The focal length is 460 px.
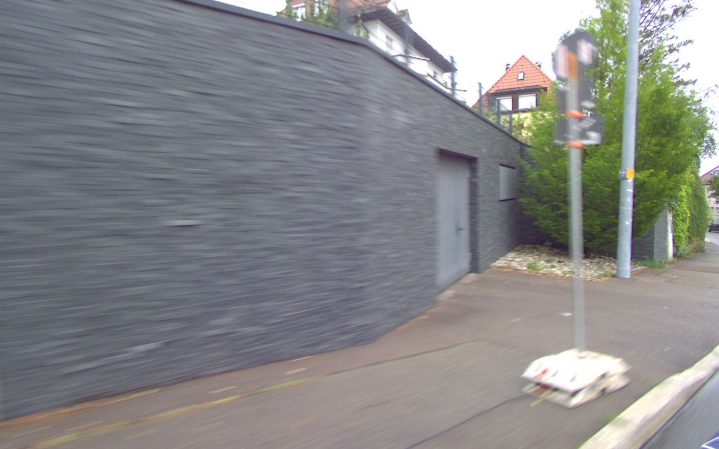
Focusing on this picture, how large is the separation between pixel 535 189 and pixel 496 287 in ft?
17.7

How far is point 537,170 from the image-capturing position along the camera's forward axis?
12.1 metres

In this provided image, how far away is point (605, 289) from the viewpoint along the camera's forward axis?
842 centimetres

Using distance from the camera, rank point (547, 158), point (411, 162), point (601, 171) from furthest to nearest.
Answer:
point (547, 158) → point (601, 171) → point (411, 162)

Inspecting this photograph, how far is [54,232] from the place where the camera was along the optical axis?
2.92 m

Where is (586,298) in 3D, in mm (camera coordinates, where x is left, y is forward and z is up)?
(-3720, 7564, -1170)

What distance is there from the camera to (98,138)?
304 centimetres

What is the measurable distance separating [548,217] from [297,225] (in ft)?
32.2

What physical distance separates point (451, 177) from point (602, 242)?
8.56 meters

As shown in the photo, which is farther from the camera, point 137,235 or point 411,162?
point 411,162

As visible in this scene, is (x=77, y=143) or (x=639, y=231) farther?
(x=639, y=231)

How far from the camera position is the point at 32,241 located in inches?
112

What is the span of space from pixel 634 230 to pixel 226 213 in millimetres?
11556

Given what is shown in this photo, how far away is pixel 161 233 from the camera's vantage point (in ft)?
11.1

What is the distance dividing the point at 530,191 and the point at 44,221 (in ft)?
42.3

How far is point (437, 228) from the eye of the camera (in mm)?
6765

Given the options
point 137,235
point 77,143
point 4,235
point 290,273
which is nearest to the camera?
point 4,235

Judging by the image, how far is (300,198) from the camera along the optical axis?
4123mm

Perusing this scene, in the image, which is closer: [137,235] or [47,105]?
[47,105]

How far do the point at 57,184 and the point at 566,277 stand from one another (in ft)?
30.0

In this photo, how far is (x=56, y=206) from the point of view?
289 centimetres

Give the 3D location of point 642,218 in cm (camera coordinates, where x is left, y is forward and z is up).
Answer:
(-703, 1148, 14)

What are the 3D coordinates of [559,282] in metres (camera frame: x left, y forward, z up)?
(-3.85, 8.87, -1.08)
